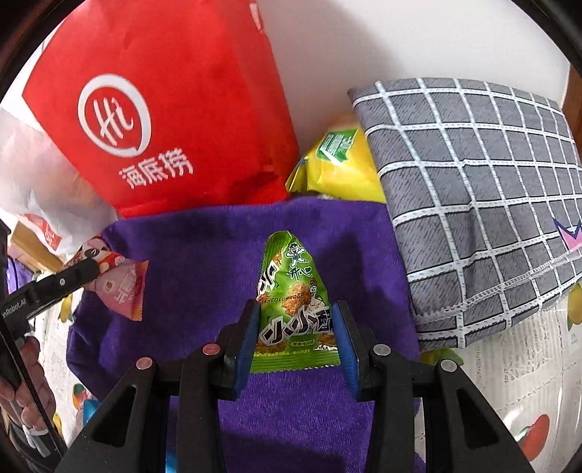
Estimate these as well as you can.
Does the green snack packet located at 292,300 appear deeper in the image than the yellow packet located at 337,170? no
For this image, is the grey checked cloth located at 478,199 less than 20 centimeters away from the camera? yes
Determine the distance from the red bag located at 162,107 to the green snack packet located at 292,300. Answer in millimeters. 151
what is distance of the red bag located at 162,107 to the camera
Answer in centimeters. 12.1
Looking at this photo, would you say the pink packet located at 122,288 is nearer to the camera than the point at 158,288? yes
